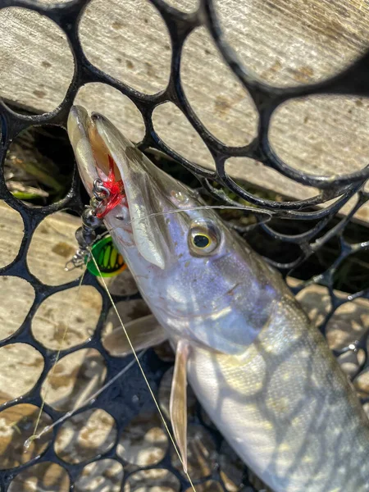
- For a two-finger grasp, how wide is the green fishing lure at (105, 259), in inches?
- 0.8 inches
